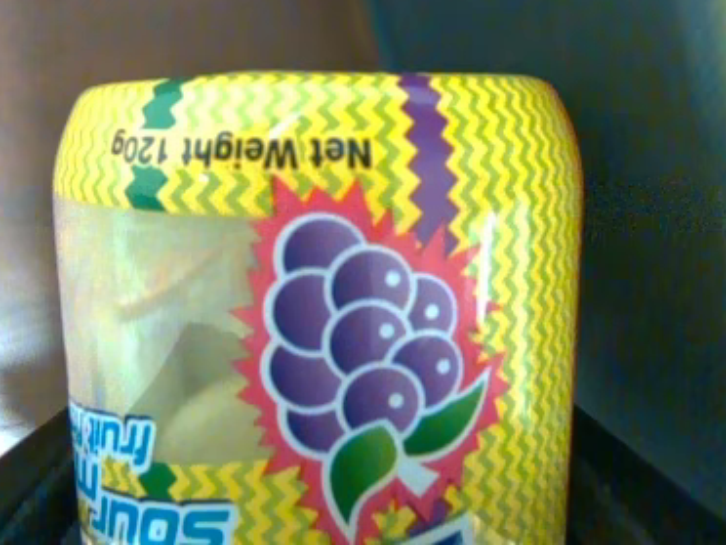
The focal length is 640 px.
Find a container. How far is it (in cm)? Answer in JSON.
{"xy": [319, 221], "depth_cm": 5.8}
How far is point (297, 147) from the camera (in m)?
0.059
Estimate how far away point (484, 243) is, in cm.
6.2
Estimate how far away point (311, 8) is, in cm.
12.8
